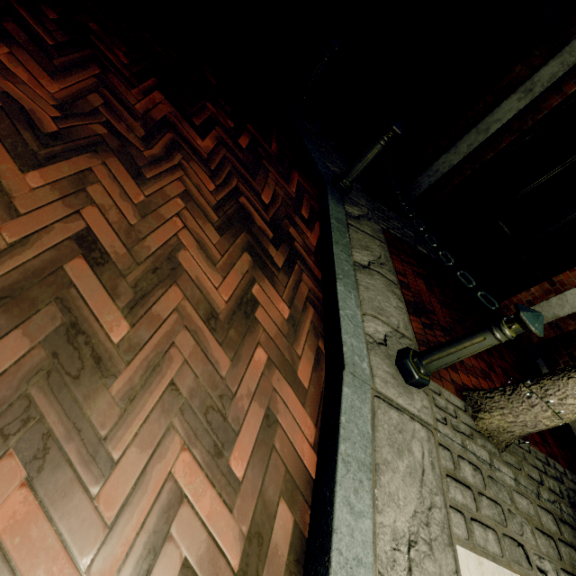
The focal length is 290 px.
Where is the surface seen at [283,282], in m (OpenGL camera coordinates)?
(-0.03, 0.04, -2.19)

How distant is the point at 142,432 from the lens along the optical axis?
1146 mm

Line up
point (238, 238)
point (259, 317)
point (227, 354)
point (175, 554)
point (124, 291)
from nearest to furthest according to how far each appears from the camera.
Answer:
point (175, 554) < point (124, 291) < point (227, 354) < point (259, 317) < point (238, 238)

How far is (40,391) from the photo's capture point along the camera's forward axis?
1032 millimetres

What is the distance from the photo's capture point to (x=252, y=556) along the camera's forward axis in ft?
3.75

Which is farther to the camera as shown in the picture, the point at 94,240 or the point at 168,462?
the point at 94,240

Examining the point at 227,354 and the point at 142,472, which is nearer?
the point at 142,472

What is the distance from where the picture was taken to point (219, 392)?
1.42 meters

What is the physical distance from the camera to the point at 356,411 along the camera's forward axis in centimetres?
166

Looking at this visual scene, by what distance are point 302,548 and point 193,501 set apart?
1.82 feet

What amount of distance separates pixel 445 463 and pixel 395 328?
1.00 metres

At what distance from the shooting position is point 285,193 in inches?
118

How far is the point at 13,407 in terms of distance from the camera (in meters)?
0.97

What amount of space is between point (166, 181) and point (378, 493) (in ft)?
7.49

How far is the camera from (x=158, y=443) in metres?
1.16

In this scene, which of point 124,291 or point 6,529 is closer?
point 6,529

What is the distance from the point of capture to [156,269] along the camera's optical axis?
1585mm

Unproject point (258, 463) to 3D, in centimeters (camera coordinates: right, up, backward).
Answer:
(-14, -83, -135)

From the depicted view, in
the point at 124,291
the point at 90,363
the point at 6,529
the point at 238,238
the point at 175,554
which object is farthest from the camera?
the point at 238,238

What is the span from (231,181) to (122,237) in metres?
1.21

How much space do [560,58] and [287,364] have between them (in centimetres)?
599

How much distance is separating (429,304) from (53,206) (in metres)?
3.42

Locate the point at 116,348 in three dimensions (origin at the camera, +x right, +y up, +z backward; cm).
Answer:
(-75, -26, -126)
